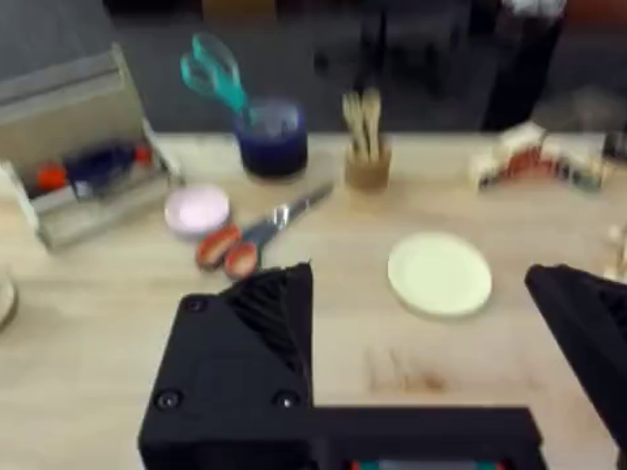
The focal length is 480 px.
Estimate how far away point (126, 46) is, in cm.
275.5
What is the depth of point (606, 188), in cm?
64.1
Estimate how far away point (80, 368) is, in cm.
46.9
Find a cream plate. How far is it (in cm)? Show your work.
Pixel: (440, 276)
Edges: (387, 274), (491, 274)
Size in pixels = 491 − 387 = 104 px
Actual size ≈ 11.9 cm
Distance from the camera = focal length × actual size ÷ size in pixels = 480 × 11.9 ÷ 104 = 54.9 cm
